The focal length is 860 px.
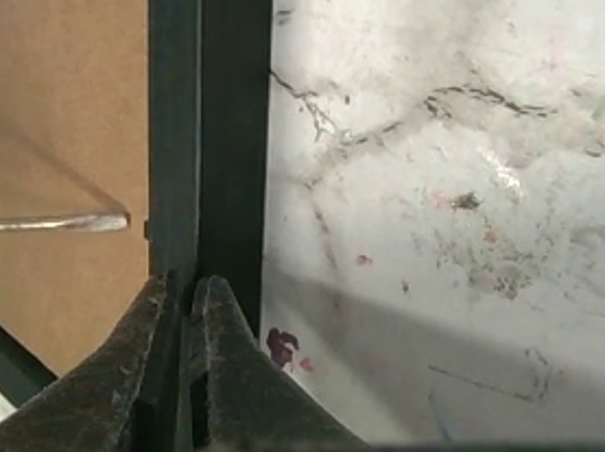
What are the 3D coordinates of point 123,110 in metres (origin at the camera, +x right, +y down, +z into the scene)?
(-0.035, -0.022, 0.163)

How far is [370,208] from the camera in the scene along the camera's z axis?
0.136 meters

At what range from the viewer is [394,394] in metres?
0.141

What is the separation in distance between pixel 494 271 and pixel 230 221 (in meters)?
0.048

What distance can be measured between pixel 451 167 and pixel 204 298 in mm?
42

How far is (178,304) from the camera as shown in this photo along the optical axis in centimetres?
13.4

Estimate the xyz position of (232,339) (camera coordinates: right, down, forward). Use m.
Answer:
(-0.009, 0.014, 0.110)

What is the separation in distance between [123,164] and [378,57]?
0.208 feet

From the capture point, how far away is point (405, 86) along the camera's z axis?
0.125m

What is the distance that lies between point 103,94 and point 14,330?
90 mm

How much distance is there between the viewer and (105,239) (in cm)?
18.0

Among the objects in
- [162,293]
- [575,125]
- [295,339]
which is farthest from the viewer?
[295,339]

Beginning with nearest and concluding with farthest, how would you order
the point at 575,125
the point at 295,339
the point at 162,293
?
the point at 575,125 < the point at 162,293 < the point at 295,339

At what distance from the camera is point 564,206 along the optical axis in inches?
4.38

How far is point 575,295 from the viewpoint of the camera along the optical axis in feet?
0.372

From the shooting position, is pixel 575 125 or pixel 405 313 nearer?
pixel 575 125

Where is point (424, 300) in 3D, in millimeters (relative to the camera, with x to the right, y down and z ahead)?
(18, 11, 132)

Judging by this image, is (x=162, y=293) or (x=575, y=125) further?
(x=162, y=293)

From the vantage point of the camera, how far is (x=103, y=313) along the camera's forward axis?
7.39 inches

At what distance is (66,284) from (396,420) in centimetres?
9.2

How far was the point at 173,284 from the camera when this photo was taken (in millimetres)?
147
